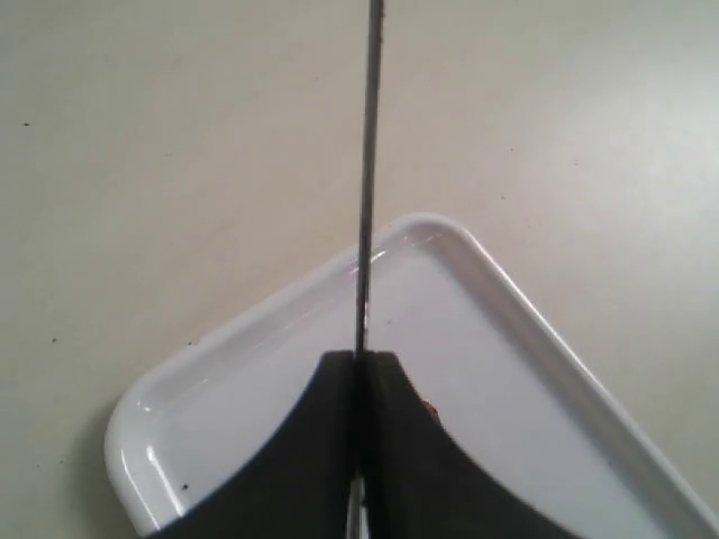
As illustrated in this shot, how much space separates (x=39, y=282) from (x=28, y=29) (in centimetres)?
15.1

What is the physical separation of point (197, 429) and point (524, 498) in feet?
0.467

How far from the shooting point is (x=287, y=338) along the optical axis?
25.2cm

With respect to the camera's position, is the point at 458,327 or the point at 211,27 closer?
the point at 458,327

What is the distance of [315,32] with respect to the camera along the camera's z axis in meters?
0.343

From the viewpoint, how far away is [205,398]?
235mm

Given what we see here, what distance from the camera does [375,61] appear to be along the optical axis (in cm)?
34.2

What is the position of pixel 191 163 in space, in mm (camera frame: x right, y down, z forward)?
(-86, -42, 286)

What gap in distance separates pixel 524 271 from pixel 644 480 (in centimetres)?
10.9

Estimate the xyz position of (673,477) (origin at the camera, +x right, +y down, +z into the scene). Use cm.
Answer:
(14.2, 10.5, 25.0)

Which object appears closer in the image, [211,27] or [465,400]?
[465,400]

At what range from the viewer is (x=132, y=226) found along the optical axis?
0.265m

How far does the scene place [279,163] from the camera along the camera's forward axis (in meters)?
0.296

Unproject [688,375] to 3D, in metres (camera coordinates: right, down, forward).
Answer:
(0.168, 0.067, 0.284)

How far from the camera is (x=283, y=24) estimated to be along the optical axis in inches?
13.41

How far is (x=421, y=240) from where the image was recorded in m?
0.288

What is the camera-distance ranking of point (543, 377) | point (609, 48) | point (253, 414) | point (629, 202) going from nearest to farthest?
point (253, 414) → point (543, 377) → point (629, 202) → point (609, 48)

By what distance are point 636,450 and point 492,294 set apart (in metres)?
0.094

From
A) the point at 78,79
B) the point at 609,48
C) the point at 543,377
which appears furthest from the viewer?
the point at 609,48

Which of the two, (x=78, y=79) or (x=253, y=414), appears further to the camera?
(x=78, y=79)

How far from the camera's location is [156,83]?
304mm

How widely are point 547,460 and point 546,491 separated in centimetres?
1.3

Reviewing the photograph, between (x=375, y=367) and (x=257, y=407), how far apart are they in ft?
0.481
